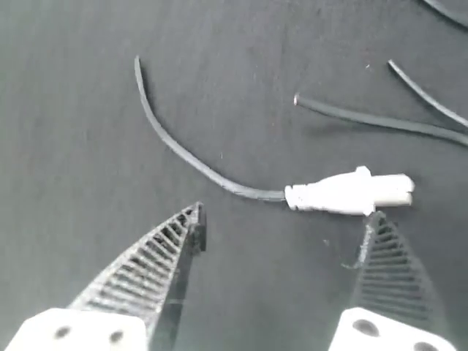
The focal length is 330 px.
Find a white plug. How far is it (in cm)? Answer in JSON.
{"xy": [355, 193], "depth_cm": 15.4}
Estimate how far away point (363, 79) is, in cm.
16.9
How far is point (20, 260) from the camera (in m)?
0.208
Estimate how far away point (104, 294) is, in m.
0.085
